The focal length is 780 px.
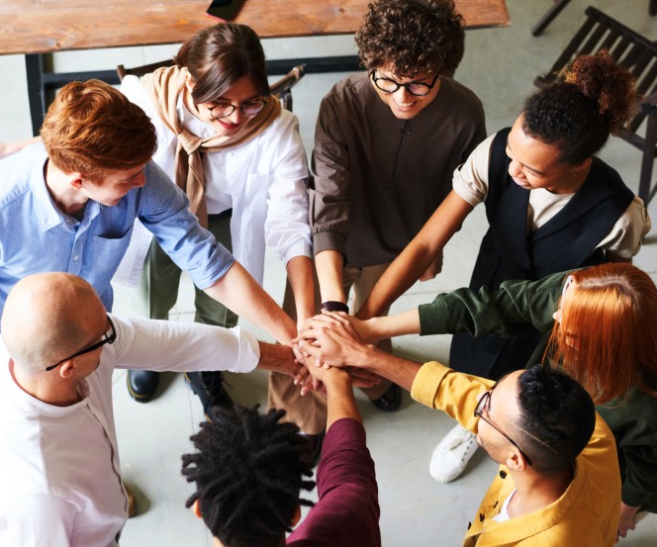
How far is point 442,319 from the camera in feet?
7.18

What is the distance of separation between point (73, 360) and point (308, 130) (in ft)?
8.40

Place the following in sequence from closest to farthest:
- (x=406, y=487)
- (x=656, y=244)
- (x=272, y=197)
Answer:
(x=272, y=197)
(x=406, y=487)
(x=656, y=244)

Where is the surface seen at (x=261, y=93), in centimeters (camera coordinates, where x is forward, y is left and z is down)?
(214, 18, -49)

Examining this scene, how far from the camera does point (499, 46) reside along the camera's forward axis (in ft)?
14.6

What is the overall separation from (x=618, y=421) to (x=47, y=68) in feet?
10.6

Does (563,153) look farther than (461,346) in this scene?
No

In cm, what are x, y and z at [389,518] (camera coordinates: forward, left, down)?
(276, -21, 87)

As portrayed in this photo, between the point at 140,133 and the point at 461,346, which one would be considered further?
the point at 461,346

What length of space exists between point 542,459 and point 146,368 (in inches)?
40.6

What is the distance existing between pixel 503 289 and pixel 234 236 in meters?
0.89

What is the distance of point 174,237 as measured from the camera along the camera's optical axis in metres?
2.18

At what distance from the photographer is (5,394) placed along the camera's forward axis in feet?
5.45

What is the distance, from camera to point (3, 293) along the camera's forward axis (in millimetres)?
2097

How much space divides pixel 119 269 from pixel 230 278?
49 centimetres

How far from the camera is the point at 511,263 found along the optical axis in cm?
234

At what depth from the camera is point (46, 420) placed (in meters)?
1.66

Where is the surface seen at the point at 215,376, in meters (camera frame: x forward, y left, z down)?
(2.90, 0.42, 0.38)

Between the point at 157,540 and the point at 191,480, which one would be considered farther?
the point at 157,540

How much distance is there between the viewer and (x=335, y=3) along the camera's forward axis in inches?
129

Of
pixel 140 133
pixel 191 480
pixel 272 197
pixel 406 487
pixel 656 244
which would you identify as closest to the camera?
pixel 191 480

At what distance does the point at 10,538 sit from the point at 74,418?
0.28 metres

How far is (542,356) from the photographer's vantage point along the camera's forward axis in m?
2.14
